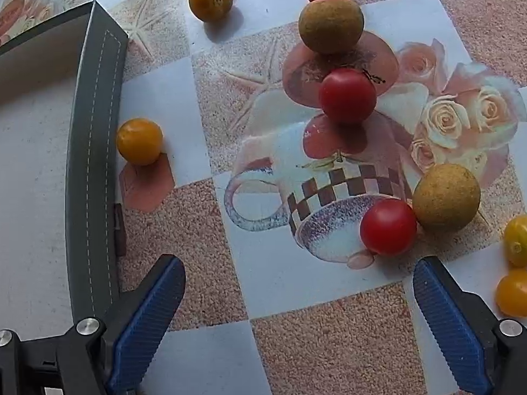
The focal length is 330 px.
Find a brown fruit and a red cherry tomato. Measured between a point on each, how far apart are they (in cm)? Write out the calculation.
Brown fruit: at (331, 22), depth ≈ 12.4 cm
Red cherry tomato: at (388, 227), depth ≈ 11.5 cm
Gap across the image ≈ 8.2 cm
Depth gap = 12.4 - 11.5 = 0.9 cm
Total distance = √(gap across the image² + depth gap²) = √(8.2² + 0.9²) = 8.2 cm
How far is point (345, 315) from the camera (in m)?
0.125
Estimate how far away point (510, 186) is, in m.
0.126
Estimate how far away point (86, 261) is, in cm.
11.3
